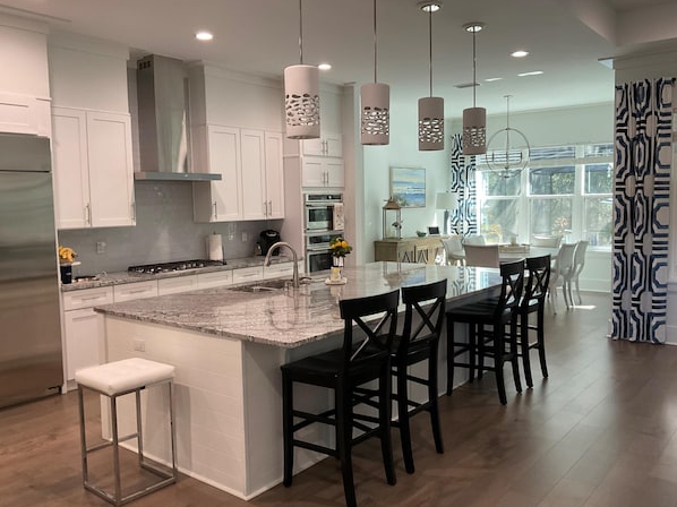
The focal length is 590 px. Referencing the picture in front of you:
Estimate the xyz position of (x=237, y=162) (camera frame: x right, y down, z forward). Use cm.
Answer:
(-107, -96, 630)

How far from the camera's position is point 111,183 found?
522cm

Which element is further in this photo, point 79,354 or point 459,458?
point 79,354

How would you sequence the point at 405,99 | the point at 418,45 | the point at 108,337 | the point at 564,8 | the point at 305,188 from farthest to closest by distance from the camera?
the point at 405,99 > the point at 305,188 > the point at 418,45 > the point at 564,8 > the point at 108,337

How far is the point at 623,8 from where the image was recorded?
534 centimetres

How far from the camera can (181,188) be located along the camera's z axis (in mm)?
6197

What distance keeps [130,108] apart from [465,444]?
4379 mm

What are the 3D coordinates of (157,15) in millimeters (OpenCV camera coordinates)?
(-1325, -1749, 4373)

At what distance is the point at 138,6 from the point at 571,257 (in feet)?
20.0

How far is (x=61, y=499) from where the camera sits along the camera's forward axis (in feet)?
10.0

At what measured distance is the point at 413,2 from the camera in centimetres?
418

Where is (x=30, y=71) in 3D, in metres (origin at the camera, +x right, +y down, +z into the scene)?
(-2.33, -1.37, 4.51)

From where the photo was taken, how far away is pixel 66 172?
488 centimetres

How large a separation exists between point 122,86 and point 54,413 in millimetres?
2811

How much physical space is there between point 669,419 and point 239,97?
15.9 ft

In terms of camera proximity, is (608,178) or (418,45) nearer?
(418,45)

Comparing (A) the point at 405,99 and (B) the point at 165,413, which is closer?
(B) the point at 165,413

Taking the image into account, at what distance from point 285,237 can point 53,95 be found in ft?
9.53

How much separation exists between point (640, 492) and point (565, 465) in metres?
0.40

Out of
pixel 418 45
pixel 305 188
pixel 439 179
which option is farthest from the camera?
pixel 439 179

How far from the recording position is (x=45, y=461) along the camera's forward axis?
3.52 metres

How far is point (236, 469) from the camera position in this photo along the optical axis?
9.94 feet

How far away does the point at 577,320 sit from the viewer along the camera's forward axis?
707 cm
